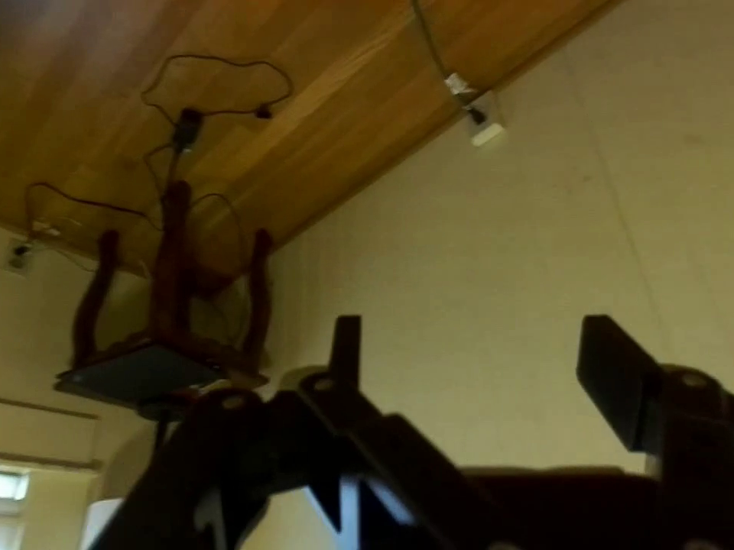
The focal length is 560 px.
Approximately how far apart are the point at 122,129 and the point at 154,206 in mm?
323

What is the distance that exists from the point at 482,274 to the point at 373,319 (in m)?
0.352

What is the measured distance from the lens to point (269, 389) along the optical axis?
5.745 ft

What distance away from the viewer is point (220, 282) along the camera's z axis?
83.09 inches

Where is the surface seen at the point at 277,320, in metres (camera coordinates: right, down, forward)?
(-0.294, 0.149, 1.837)

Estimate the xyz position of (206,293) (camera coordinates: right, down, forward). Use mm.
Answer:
(-614, 72, 2156)

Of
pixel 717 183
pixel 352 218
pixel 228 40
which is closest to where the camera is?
pixel 717 183

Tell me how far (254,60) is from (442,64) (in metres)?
0.445

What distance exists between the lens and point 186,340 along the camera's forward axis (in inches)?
59.17

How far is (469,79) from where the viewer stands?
1.400m

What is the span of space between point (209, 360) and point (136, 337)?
0.688ft

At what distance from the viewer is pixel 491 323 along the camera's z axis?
4.006 ft

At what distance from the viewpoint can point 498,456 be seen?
1.099 metres

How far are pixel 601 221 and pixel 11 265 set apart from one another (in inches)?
69.55

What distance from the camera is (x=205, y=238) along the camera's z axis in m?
1.912

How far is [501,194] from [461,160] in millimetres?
187

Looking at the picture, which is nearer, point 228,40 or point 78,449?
point 228,40

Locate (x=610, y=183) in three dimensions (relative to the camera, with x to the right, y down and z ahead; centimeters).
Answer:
(48.5, -18.2, 111.6)

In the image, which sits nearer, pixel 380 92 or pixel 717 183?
pixel 717 183

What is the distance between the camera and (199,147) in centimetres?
153.6

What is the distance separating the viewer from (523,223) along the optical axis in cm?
124.7

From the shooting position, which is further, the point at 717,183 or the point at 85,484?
the point at 85,484

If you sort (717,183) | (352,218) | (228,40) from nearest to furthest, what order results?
1. (717,183)
2. (228,40)
3. (352,218)
